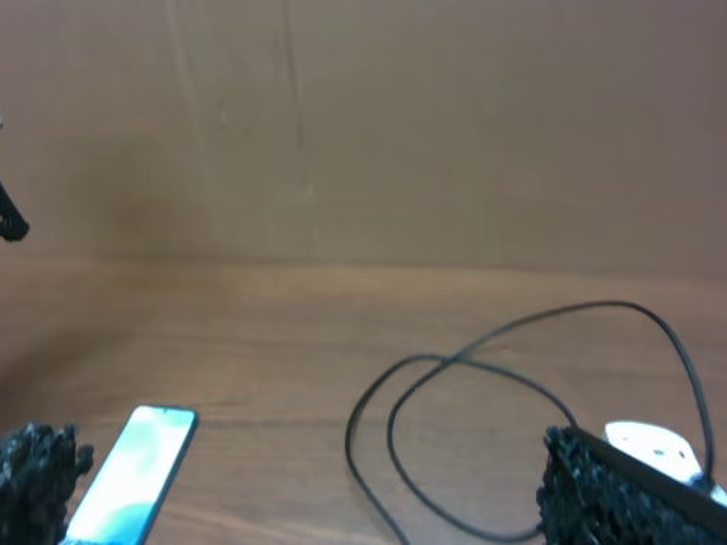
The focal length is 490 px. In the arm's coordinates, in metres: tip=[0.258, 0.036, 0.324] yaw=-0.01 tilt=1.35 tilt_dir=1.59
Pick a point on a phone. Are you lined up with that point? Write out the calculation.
Phone: pixel (117, 509)
Where the gripper would land if lowered straight down: below the image
Offset right in the image ~ -0.217 m
Offset up in the image ~ 0.164 m
Image right, in the arm's axes = (cos(yaw), sin(yaw)) = (cos(-0.01), sin(-0.01)) = (1.000, -0.010)
Image up, in the arm's axes = (-sin(yaw), cos(yaw)) = (0.010, 1.000)
Move = offset right * image right + offset up * image up = -0.217 * (1.000, -0.010) + 0.164 * (0.010, 1.000) = (-0.215, 0.166) m
Goal = tip + move = (0.258, 0.036) + (-0.215, 0.166) = (0.043, 0.202) m
Distance to move = sqrt((-0.215)**2 + 0.166**2) = 0.272 m
Lined up (within 0.02 m)? 0.272 >= 0.02, so no
